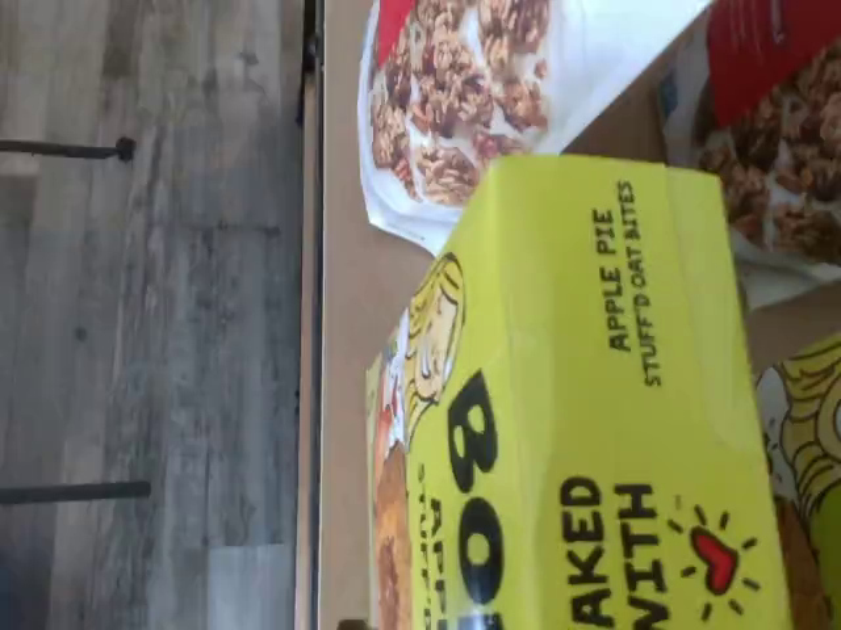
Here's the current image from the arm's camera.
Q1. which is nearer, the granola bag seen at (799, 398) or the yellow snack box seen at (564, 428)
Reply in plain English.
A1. The yellow snack box is closer.

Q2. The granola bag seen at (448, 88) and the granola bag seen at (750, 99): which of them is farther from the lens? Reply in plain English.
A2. My answer is the granola bag seen at (750, 99).

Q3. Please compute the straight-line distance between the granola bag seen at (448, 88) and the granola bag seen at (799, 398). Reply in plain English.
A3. About 5.3 in, straight-line.

